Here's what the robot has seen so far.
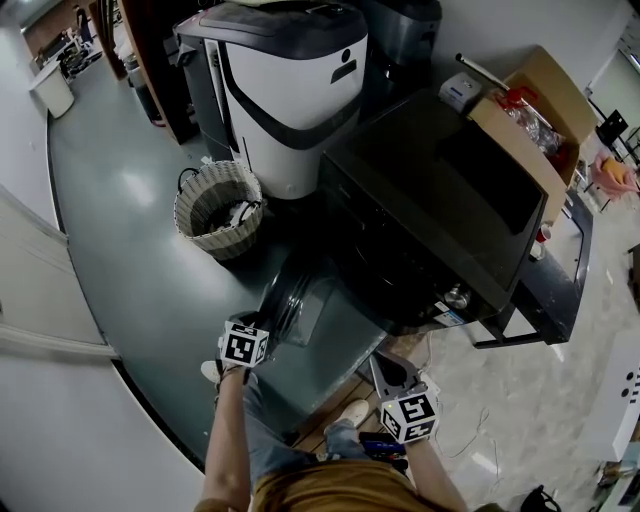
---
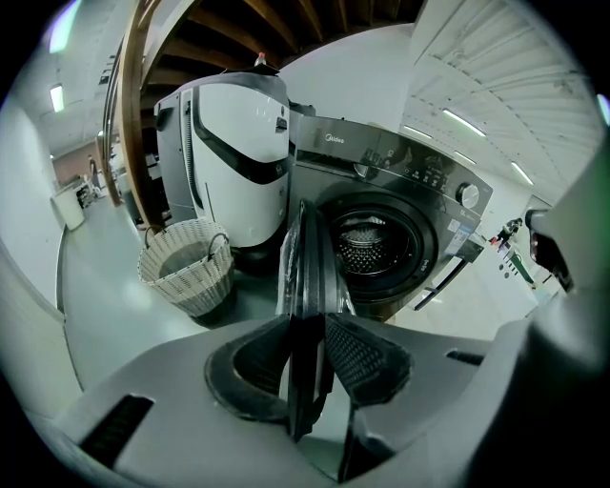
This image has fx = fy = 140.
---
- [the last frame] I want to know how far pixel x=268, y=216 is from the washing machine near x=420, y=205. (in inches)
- 26.6 inches.
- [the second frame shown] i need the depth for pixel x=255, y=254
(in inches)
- 31.7 inches.
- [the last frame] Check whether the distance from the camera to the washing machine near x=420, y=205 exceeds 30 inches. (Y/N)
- N.
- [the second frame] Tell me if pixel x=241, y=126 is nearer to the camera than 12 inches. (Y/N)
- N.
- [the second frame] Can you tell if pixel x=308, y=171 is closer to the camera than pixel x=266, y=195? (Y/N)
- Y.
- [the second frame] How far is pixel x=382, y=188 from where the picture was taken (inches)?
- 12.9 inches.
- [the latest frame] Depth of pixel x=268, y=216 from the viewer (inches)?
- 30.0 inches.
